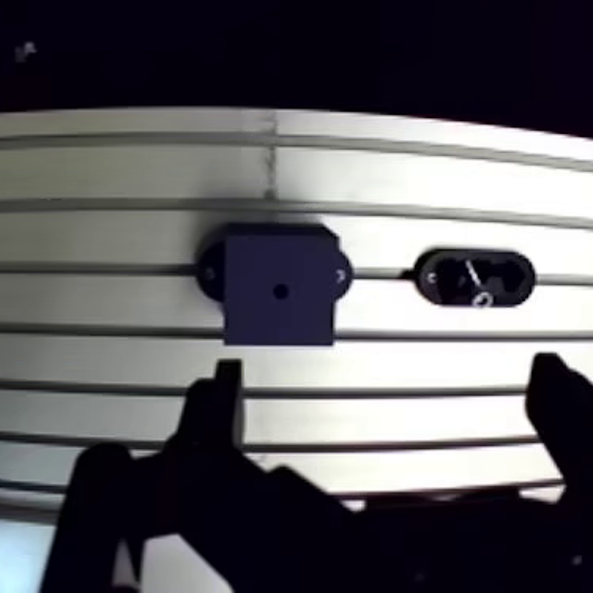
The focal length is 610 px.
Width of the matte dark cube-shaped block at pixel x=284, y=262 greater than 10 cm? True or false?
false
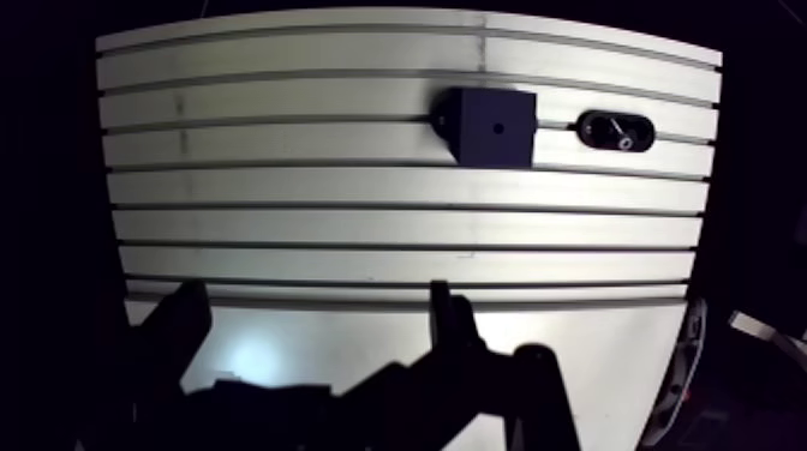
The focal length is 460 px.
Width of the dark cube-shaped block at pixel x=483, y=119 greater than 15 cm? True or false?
false
